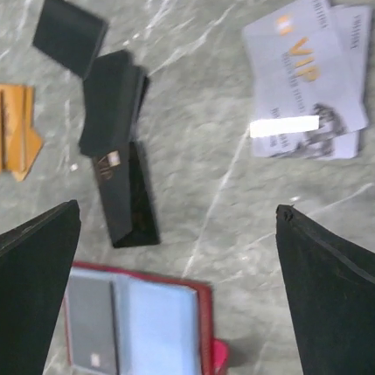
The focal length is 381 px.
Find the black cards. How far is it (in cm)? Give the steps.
Pixel: (114, 104)
Opposite edges: (66, 0), (158, 232)
Span in the image = sqrt((158 - 66)**2 + (232 - 0)**2) = 250 px
Actual span ~ 22.0 cm
Distance = focal length * actual span / span in the image = 381 * 22.0 / 250 = 33.5 cm
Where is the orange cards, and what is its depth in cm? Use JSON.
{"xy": [6, 126], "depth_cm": 38.8}
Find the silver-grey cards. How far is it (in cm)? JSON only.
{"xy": [310, 73], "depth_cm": 22.7}
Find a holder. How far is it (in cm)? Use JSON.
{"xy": [135, 318], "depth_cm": 31.1}
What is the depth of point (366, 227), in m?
0.23
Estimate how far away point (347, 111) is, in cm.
21.8
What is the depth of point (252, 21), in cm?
25.2
